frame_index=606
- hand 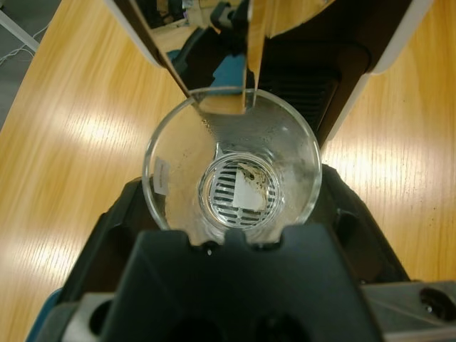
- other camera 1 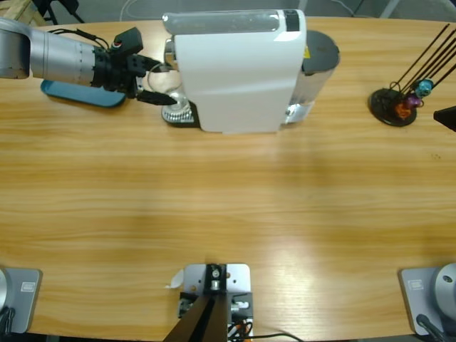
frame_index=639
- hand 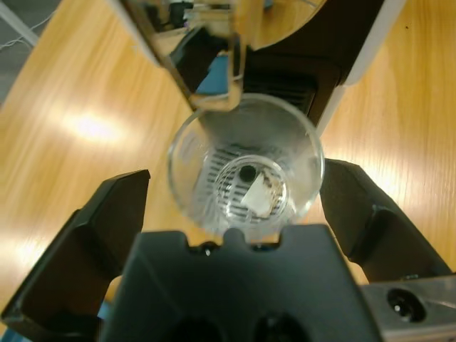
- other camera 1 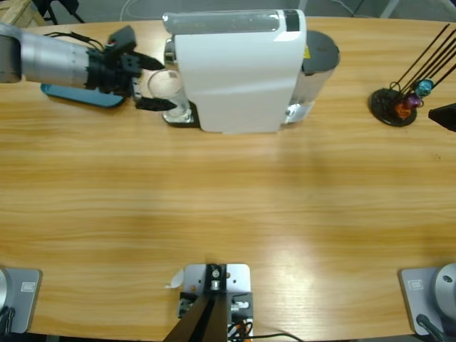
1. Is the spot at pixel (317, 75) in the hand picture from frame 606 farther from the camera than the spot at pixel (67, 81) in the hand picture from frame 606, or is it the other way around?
The spot at pixel (67, 81) in the hand picture from frame 606
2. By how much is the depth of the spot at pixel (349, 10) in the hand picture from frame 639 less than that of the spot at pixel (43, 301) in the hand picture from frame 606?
15.0 cm
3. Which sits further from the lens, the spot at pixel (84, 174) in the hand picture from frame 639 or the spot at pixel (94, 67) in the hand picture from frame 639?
The spot at pixel (94, 67) in the hand picture from frame 639
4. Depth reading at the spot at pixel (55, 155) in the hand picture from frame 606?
25.0 cm
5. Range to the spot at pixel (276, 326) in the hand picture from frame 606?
4.1 cm
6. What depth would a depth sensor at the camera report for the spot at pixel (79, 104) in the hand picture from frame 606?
26.0 cm
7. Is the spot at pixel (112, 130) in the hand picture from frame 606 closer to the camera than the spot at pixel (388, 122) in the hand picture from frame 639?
Nope
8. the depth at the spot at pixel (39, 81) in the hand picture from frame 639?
28.5 cm
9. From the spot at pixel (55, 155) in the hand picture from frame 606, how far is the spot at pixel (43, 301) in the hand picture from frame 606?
16.0 cm
